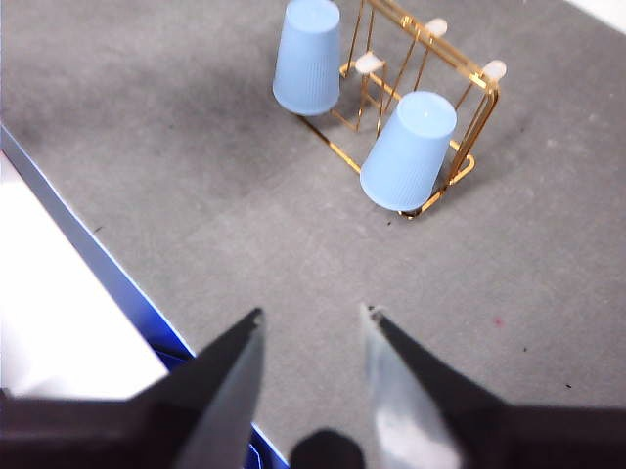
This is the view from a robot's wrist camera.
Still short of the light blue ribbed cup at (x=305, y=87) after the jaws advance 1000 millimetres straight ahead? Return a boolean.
False
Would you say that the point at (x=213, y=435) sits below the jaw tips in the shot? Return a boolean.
True
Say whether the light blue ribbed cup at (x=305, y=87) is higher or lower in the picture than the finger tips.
Higher
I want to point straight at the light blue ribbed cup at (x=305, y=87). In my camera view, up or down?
up
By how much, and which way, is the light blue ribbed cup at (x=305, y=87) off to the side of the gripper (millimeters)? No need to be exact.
left by 17
